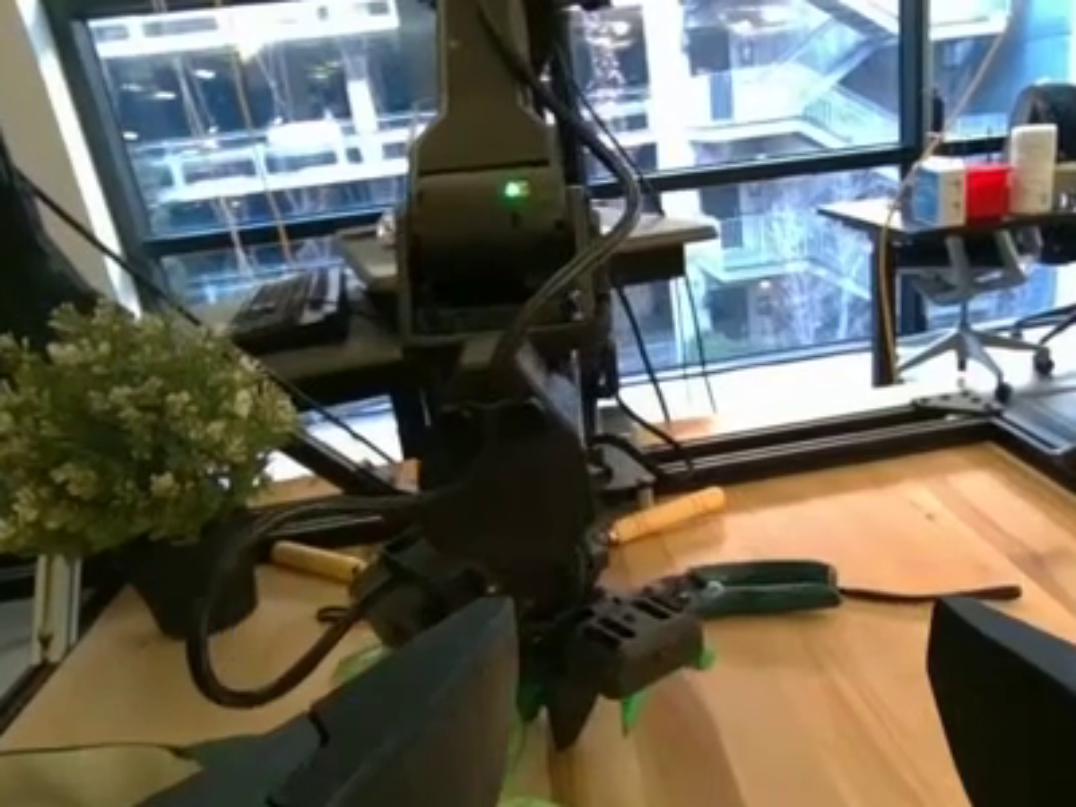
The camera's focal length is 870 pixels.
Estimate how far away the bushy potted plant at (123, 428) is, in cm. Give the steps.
Real span ≈ 15.8 cm
Endpoints: (62, 555), (178, 319)
Span in the image = √((178 - 62)² + (555 - 319)²) = 263 px
Distance from the camera = focal length × real span / span in the image = 870 × 15.8 / 263 = 52.3 cm
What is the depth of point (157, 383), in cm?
51.2
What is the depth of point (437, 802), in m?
0.08
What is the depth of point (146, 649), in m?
0.58
